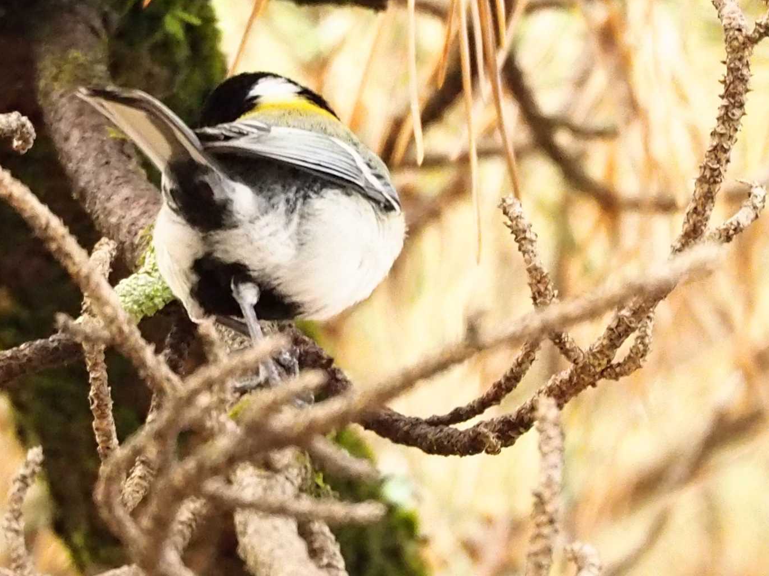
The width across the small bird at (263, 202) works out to three inches.
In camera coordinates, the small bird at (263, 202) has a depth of eighteen inches.
